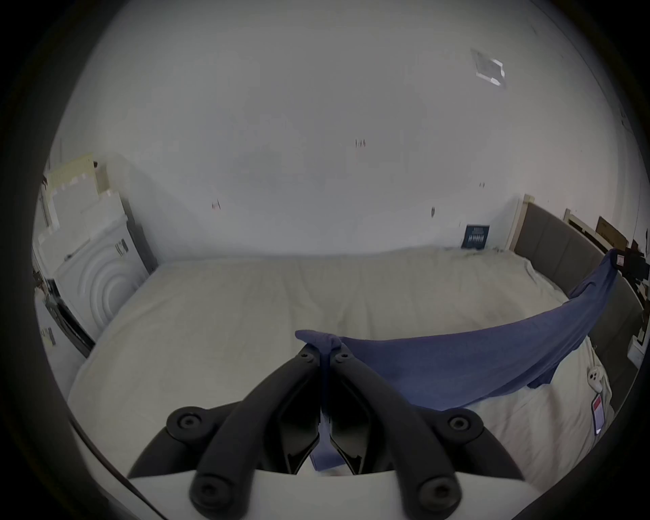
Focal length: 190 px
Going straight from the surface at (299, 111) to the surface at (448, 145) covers 61.8 cm.
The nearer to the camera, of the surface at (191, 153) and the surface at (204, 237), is the surface at (191, 153).
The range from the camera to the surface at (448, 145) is 60.3 cm.
